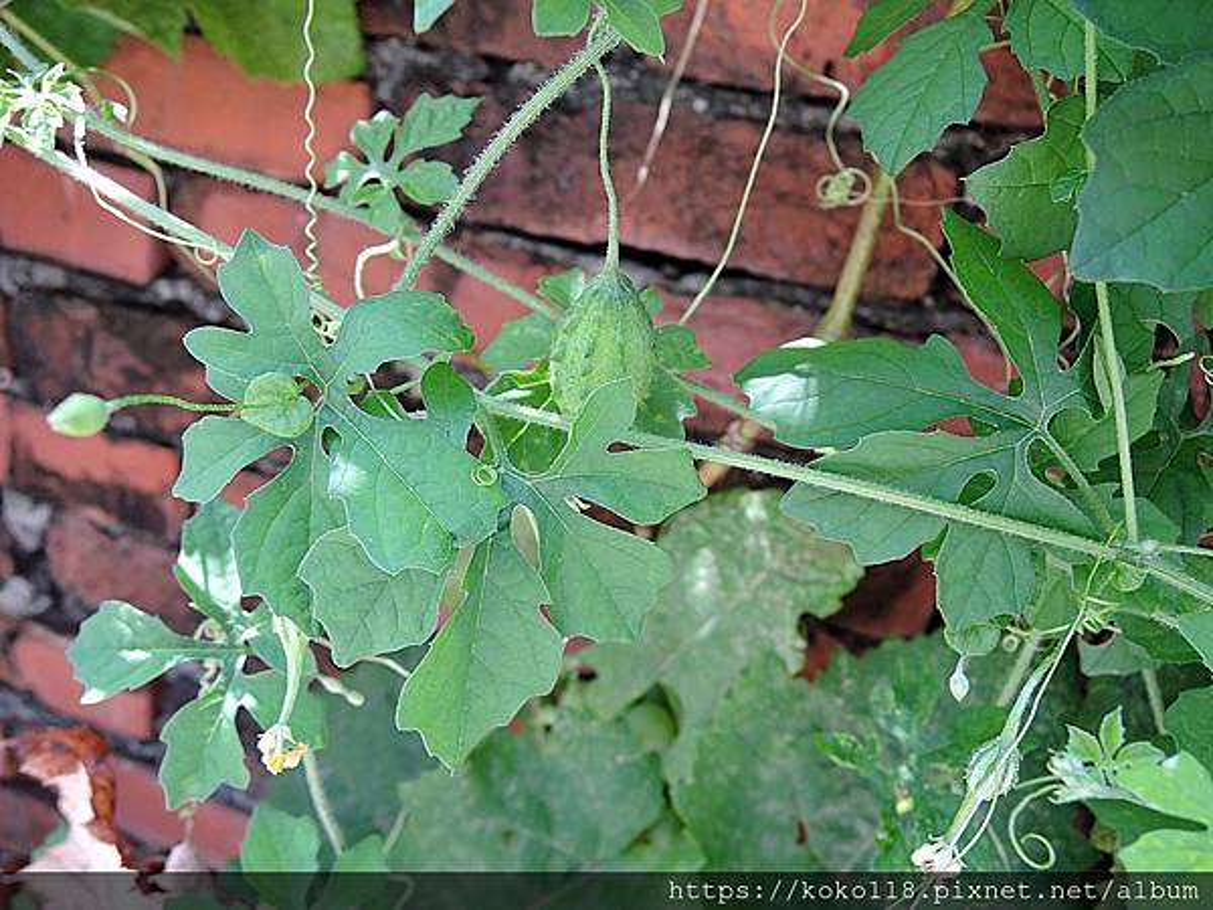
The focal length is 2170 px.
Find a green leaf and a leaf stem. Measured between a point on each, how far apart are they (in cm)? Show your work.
Green leaf: pixel (935, 458), depth ≈ 61.7 cm
Leaf stem: pixel (1108, 330), depth ≈ 61.5 cm
Gap in the image plane ≈ 6.1 cm
Depth gap = 61.7 − 61.5 = 0.2 cm
Total distance = √(gap in the image plane² + depth gap²) = √(6.1² + 0.2²) = 6.1 cm
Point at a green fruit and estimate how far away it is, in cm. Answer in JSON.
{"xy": [603, 342], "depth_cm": 61.9}
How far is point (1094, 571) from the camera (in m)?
0.610
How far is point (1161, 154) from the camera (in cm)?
53.0
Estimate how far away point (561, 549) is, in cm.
61.2
